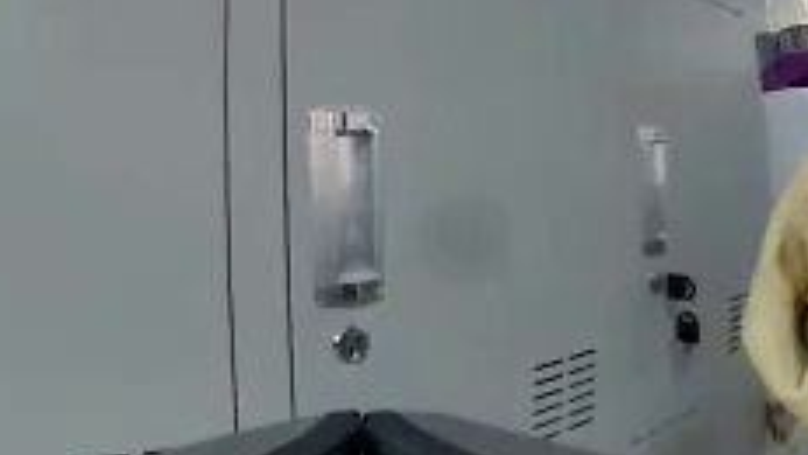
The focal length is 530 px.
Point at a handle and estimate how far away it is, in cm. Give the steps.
Pixel: (341, 134)
Edge pixels: (342, 109), (348, 301)
Apparent size = sqrt((348 - 342)**2 + (301 - 109)**2) = 192 px
True size ~ 10.5 cm
Depth = focal length * true size / apparent size = 530 * 10.5 / 192 = 29.0 cm
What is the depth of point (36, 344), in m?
0.211
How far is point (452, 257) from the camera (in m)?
0.313
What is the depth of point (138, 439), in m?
0.226
